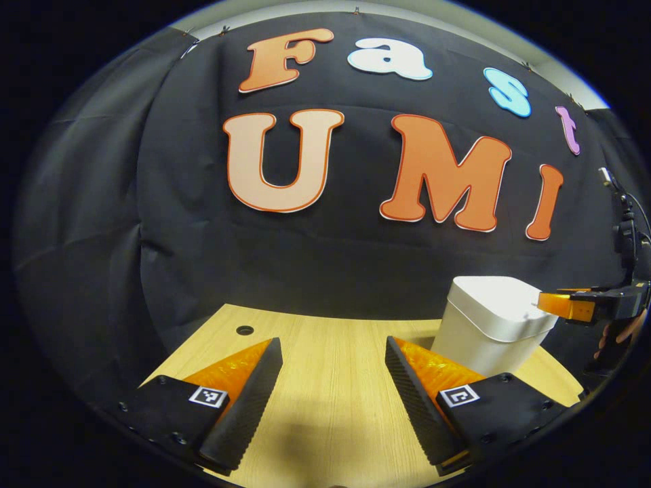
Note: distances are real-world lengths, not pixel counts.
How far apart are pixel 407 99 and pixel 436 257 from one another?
49.7cm

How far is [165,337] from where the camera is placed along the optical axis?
0.470 metres

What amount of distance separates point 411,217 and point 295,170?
1.048 ft

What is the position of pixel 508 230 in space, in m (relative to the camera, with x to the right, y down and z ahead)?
(0.556, -0.053, 0.487)

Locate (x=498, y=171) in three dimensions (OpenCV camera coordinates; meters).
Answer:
(0.476, -0.234, 0.431)

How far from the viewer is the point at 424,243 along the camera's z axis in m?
0.540

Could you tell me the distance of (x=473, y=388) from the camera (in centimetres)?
5.6

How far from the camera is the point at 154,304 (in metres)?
0.454

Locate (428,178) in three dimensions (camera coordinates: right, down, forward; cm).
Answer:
(25.2, -18.6, 47.2)

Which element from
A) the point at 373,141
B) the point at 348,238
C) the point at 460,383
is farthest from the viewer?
the point at 348,238

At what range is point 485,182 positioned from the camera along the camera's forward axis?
0.450m

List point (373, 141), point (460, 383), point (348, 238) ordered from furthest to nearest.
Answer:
point (348, 238) → point (373, 141) → point (460, 383)

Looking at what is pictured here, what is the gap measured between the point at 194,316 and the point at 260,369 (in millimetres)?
666

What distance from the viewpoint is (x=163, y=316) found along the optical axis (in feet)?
1.585

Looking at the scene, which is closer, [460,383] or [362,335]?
[460,383]

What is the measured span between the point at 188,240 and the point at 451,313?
2.376 ft

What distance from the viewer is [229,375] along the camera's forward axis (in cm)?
8.8

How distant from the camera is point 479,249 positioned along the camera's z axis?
0.522m

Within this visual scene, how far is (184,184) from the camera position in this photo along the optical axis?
1.708ft

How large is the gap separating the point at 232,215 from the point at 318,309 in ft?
1.356

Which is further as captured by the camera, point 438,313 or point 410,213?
point 438,313

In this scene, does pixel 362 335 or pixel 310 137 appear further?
pixel 362 335

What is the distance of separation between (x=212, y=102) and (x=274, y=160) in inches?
13.95
